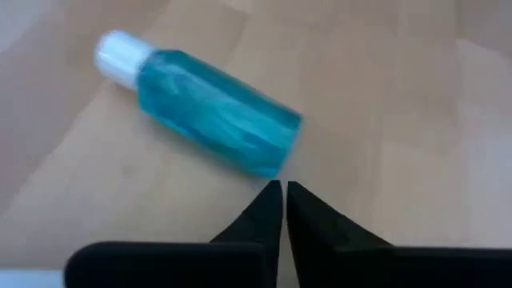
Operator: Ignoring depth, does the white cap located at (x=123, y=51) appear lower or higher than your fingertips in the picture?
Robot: higher
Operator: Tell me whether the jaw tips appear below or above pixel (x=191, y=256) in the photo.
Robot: above
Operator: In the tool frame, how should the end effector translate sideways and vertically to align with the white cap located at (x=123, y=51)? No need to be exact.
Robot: 7 centimeters left / 6 centimeters up
